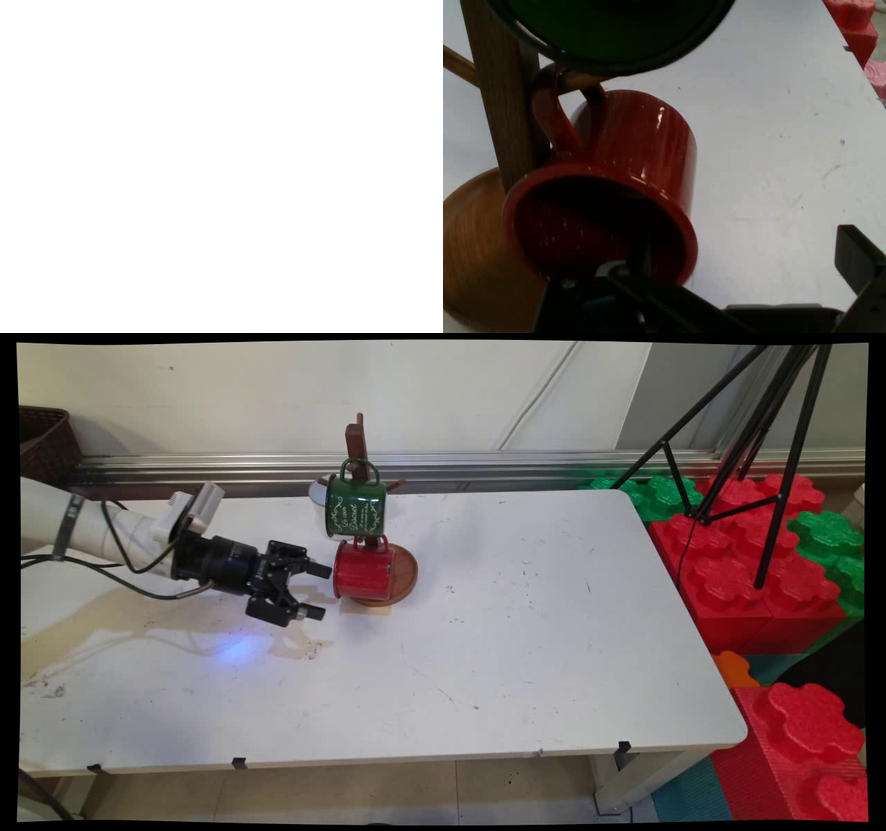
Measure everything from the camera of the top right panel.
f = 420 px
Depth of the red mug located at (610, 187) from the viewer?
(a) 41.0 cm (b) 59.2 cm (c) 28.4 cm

c

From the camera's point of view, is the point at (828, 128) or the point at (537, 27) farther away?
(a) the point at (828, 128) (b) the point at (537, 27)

a

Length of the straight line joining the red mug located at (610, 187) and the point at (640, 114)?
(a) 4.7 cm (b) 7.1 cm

b

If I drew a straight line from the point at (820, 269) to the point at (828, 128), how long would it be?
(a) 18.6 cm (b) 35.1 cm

a

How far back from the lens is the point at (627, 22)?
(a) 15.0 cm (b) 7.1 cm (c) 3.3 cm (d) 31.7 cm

a

